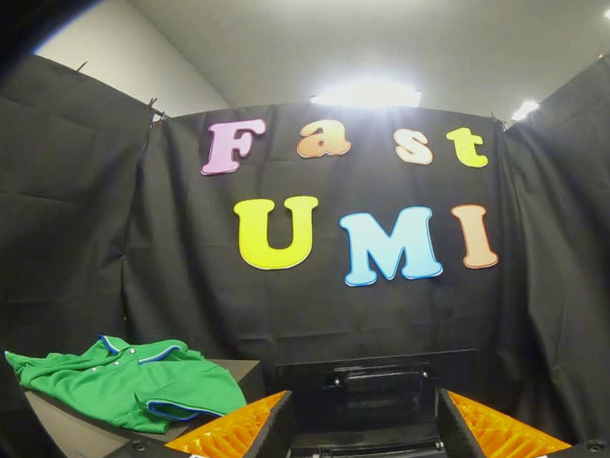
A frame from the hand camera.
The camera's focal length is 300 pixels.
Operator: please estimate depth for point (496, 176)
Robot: 1140 millimeters
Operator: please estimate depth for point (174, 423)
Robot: 224 millimeters
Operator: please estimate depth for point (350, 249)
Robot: 1061 millimeters
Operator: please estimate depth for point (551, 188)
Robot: 883 millimeters
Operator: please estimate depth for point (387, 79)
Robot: 2524 millimeters
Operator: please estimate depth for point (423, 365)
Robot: 408 millimeters
